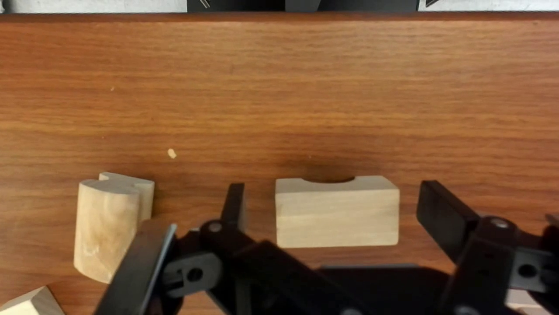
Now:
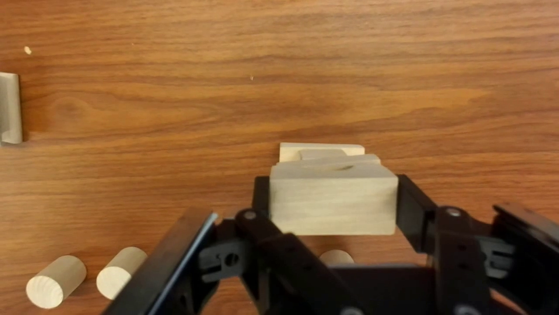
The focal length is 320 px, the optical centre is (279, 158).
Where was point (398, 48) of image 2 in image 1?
out of view
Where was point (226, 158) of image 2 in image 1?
hidden
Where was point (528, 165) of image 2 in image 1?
out of view
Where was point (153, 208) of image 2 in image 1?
out of view
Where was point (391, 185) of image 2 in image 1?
moved
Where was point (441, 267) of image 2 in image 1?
on the gripper
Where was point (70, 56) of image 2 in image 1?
[226, 164]
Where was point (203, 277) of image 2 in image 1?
on the gripper
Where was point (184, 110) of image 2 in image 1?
hidden
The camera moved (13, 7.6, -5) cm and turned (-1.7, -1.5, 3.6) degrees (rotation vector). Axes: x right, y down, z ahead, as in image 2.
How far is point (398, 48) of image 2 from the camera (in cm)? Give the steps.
Match in image 1: out of view, so can't triangulate
Depth: about 22.6 cm
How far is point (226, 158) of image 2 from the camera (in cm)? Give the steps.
Match in image 1: hidden, so can't triangulate
Depth: about 25.0 cm
